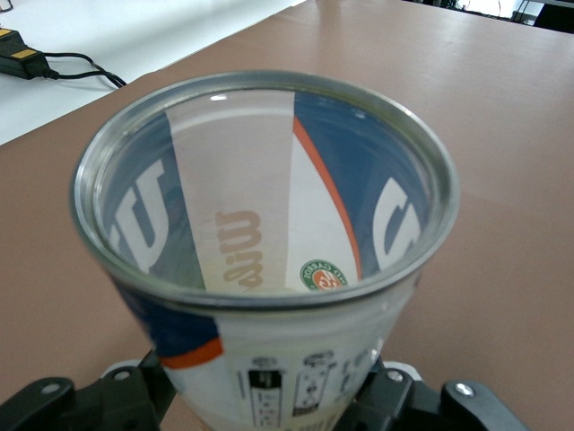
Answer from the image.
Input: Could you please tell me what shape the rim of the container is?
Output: The rim is round.
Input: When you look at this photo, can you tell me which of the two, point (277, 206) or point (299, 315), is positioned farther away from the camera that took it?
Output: point (277, 206)
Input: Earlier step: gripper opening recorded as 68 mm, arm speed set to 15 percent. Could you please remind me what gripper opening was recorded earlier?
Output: The recorded gripper opening was 68 mm.
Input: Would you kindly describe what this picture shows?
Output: A clear container with a metal rim and a blue, white and orange label is in front of black gripper fingers, with a brown surface behind it and a black cable on a white area.
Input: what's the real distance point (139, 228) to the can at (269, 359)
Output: 6.9 centimeters
